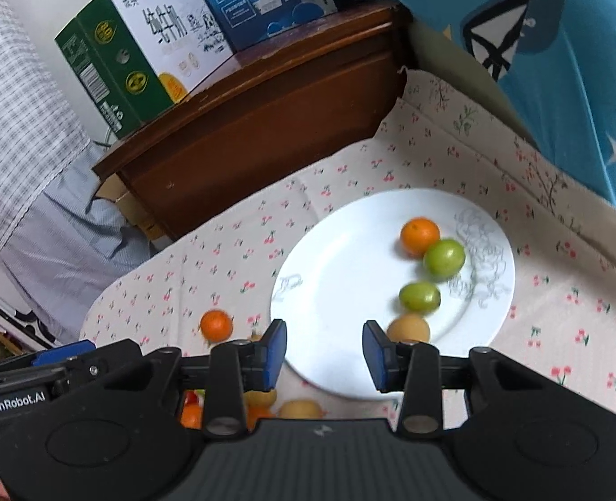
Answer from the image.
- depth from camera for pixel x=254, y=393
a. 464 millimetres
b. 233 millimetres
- b
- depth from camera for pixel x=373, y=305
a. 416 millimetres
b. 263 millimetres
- b
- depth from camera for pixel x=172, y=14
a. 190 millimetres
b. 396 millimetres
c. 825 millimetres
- b
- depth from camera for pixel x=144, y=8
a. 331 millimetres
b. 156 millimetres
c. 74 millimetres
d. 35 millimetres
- a
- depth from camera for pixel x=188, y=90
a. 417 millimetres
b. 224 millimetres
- a
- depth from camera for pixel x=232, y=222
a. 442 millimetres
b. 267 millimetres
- a
